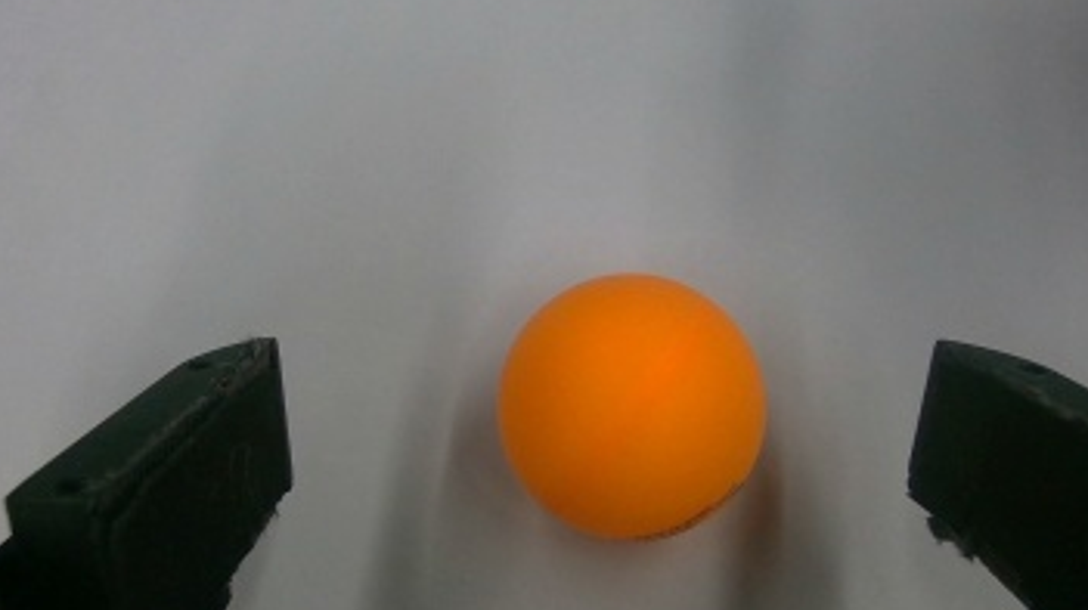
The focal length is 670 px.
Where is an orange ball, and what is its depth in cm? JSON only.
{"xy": [633, 400], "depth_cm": 8.4}
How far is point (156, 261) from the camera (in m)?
0.141
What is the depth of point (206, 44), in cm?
16.4
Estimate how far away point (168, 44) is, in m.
0.165
